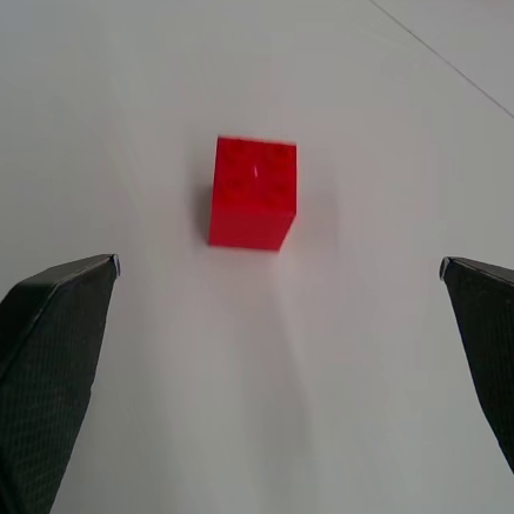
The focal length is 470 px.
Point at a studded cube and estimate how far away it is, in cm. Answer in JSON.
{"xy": [254, 171], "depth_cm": 16.4}
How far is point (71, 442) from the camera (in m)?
0.075
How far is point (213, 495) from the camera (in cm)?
14.7
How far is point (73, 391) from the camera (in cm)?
7.6
